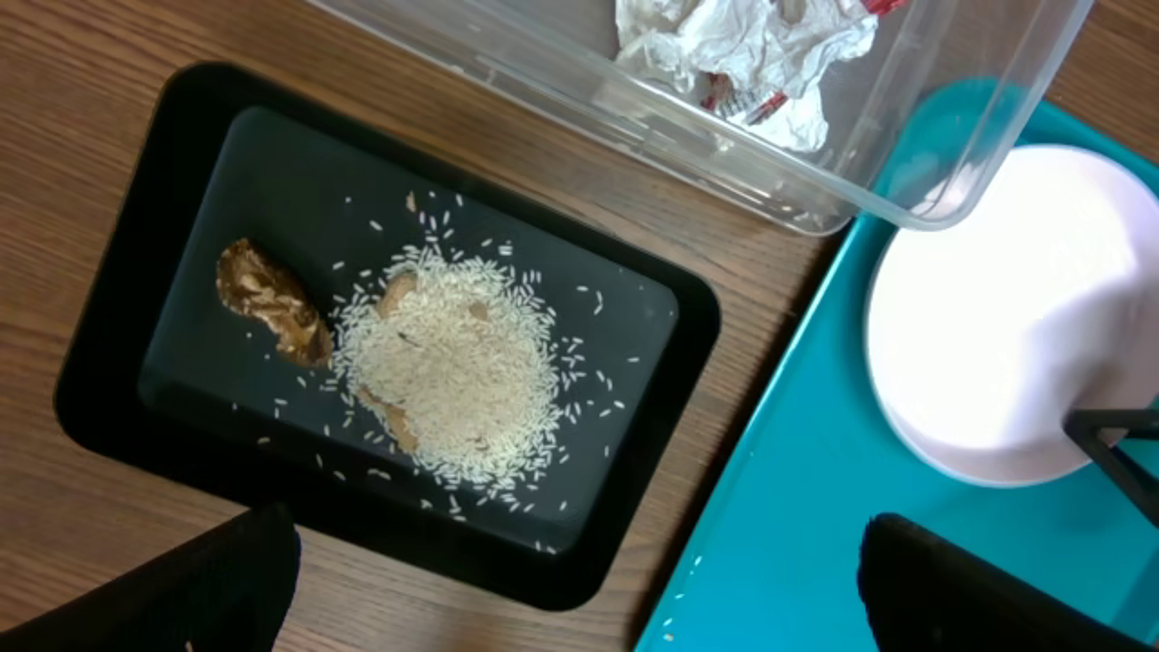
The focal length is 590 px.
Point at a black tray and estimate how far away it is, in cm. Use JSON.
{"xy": [263, 169], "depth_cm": 28.9}
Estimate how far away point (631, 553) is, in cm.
34.1
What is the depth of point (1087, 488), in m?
0.360
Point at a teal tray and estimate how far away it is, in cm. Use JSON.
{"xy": [823, 469], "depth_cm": 34.1}
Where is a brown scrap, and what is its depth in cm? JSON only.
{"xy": [259, 287], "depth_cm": 27.4}
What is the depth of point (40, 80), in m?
0.278
